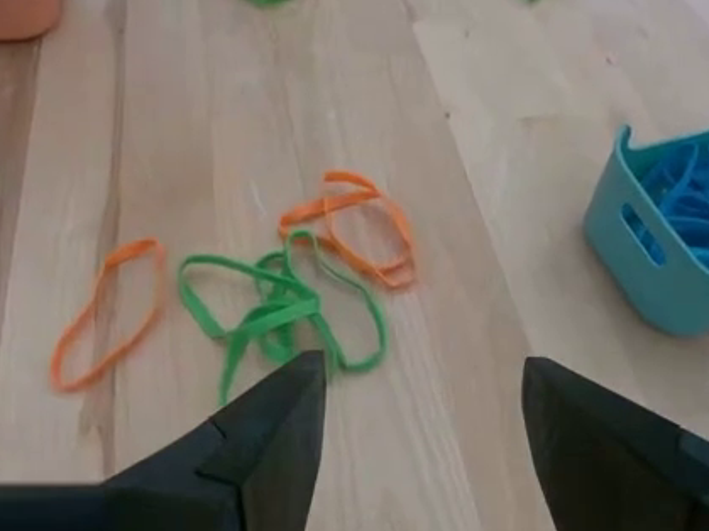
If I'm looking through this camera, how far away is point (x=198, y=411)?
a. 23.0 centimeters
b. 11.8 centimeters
a. 23.0 centimeters
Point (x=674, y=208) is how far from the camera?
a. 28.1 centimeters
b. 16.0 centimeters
a. 28.1 centimeters
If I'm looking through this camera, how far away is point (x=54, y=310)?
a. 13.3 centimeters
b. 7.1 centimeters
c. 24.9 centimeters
c. 24.9 centimeters
